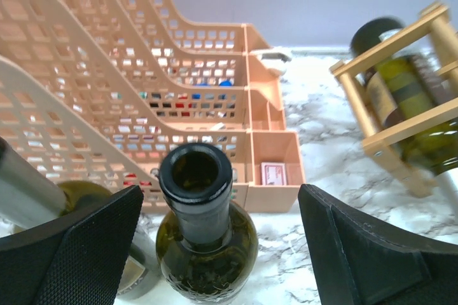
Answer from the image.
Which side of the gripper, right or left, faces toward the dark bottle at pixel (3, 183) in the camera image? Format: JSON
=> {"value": "left"}
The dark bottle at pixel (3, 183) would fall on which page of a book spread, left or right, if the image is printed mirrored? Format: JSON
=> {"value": "right"}
